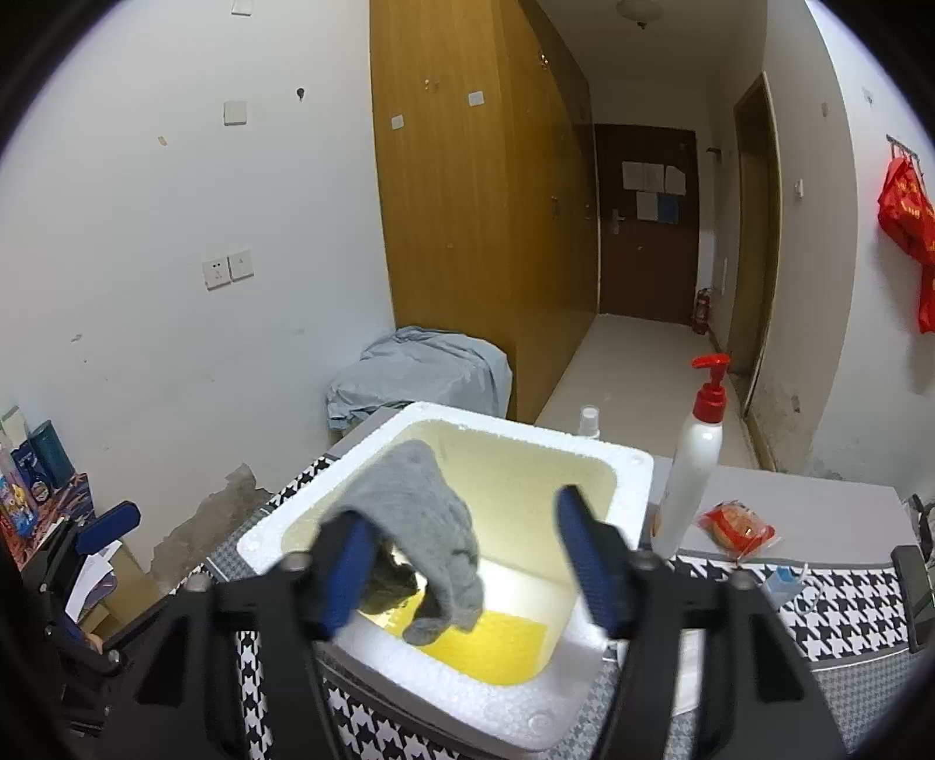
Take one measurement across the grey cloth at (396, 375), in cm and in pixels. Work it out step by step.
Physical span ≈ 68.4 cm
Opposite edges: (332, 381), (509, 367)
Span in the image = √((509 − 332)² + (381 − 367)²) = 178 px
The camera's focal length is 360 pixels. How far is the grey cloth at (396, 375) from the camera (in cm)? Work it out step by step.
Depth = focal length × physical span / span in the image = 360 × 68.4 / 178 = 138.3 cm
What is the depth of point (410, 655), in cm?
10.3
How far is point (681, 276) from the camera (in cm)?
294.7
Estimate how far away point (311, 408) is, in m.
1.246
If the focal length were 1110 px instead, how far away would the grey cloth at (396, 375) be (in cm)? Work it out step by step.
Depth = focal length × physical span / span in the image = 1110 × 68.4 / 178 = 426.5 cm
